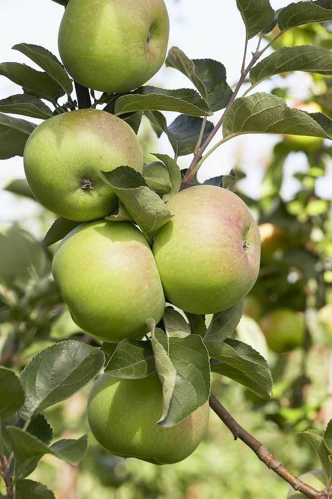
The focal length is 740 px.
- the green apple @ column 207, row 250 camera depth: 0.432 metres.
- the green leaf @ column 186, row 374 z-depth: 0.415 metres.
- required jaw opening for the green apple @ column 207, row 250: 0.077 metres.
